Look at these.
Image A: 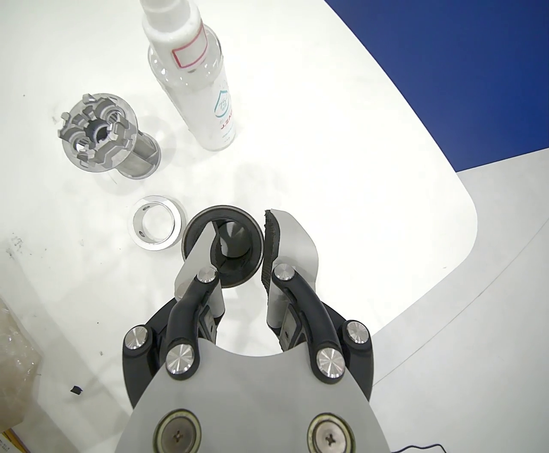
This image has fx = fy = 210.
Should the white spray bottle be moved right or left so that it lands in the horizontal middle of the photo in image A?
Right.

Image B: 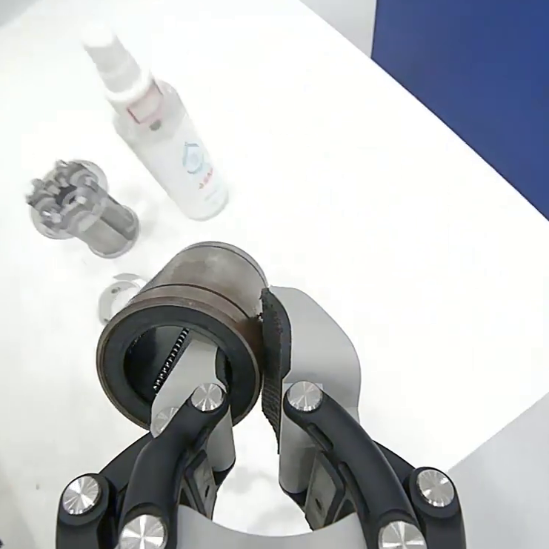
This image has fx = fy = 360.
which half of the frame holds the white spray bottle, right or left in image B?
Left.

